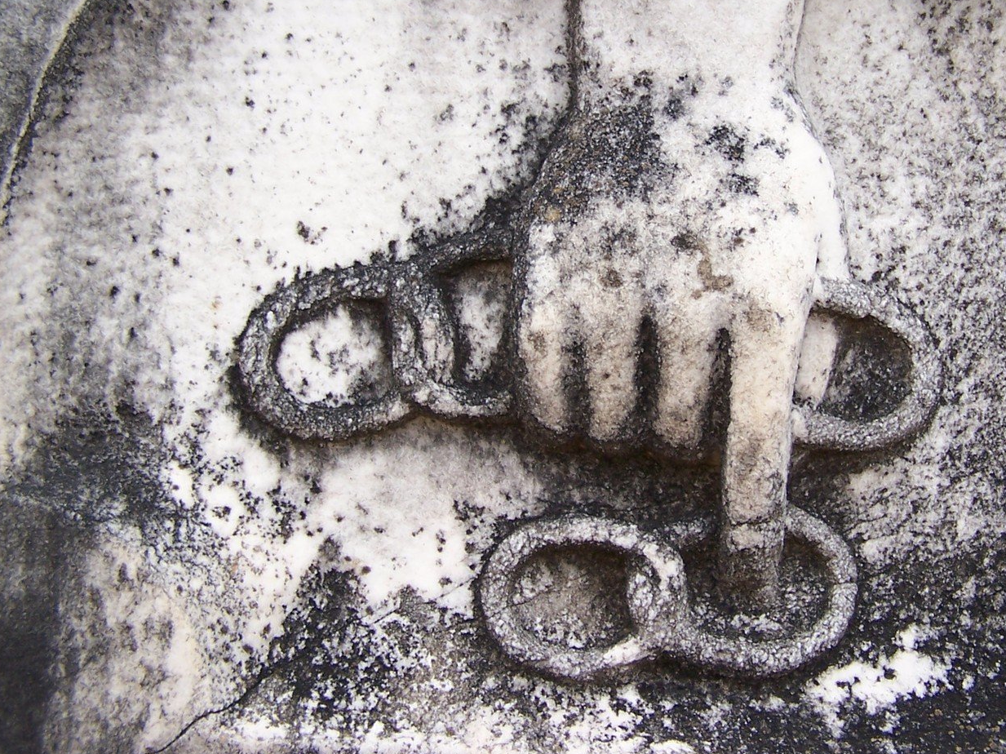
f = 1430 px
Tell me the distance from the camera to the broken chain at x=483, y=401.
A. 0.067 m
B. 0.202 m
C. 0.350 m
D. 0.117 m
C
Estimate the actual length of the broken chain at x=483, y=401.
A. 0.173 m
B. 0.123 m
A
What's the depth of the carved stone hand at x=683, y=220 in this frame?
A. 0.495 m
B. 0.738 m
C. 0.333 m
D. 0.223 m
C
